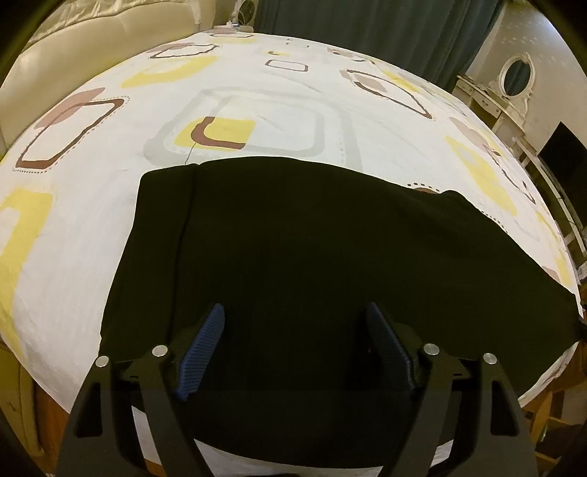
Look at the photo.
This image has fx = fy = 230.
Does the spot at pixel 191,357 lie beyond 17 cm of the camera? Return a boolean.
False

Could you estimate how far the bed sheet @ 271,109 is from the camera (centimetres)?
26.9

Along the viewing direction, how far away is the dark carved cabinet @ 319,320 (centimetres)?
Not in view

